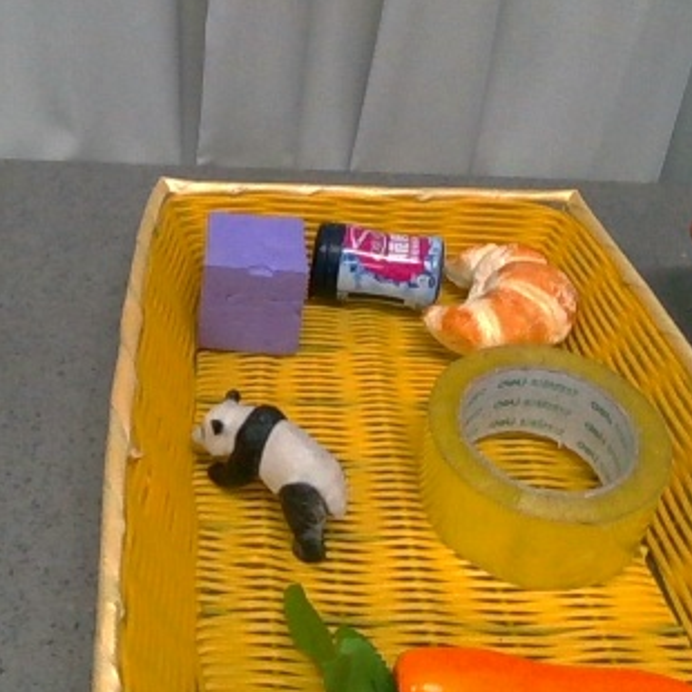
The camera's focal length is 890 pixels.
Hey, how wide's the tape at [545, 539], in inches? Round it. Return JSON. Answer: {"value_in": 4}
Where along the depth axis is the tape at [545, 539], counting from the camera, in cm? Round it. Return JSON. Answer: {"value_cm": 38}
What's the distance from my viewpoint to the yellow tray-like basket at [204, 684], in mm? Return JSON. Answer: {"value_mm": 347}
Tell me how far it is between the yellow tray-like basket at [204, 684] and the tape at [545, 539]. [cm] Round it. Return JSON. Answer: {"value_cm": 16}
